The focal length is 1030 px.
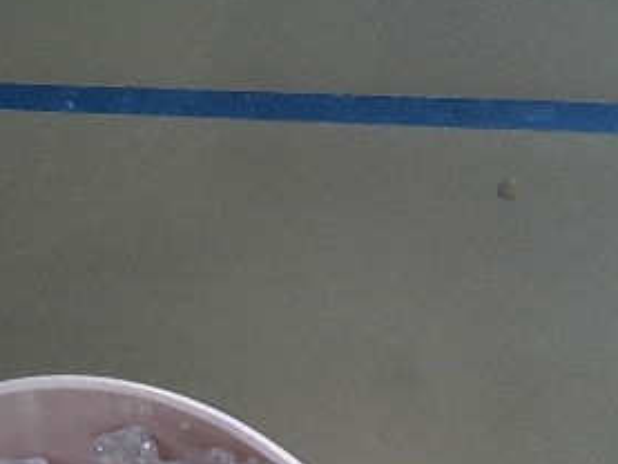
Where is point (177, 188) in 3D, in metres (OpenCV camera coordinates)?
(-0.048, -0.016, 0.374)

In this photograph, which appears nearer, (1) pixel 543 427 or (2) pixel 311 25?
(1) pixel 543 427

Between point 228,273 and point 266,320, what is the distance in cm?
2.2

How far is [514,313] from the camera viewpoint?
34.8 centimetres

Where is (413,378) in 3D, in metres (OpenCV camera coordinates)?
(0.036, 0.050, 0.352)

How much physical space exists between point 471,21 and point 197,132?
0.340 feet

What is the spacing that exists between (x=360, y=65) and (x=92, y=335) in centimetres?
13.7

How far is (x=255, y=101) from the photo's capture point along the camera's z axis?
1.216 feet

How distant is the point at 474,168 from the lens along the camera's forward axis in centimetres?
35.5

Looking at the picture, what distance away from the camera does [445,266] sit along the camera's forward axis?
353mm

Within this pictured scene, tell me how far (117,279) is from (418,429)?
121 mm

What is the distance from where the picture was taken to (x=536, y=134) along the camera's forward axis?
35.2cm

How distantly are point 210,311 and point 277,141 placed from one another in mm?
65

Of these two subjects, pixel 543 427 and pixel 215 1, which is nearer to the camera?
pixel 543 427

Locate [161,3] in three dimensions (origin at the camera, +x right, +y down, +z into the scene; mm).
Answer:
(-54, -83, 381)

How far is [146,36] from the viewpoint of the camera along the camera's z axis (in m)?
0.38

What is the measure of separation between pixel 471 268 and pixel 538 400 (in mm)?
49

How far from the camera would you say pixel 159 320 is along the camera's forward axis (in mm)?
370

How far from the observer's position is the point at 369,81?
36.4cm

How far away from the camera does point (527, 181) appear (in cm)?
35.1
